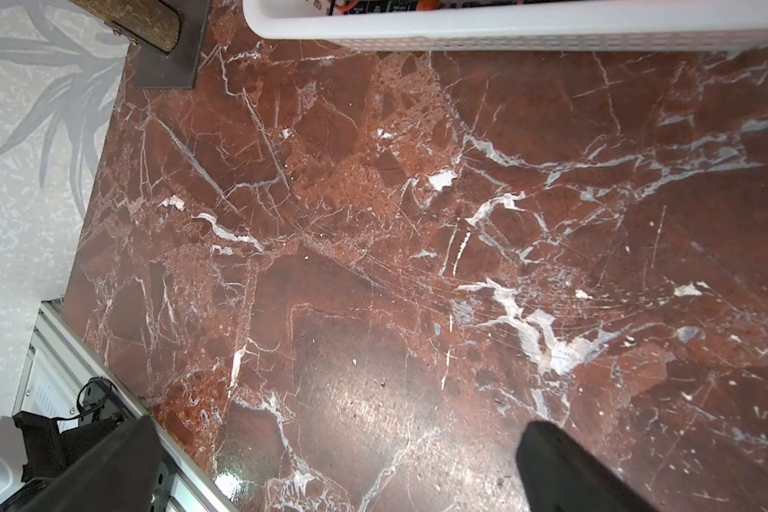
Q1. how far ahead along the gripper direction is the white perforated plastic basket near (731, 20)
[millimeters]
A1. ~97 mm

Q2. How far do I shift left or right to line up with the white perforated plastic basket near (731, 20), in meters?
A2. Right by 0.146 m

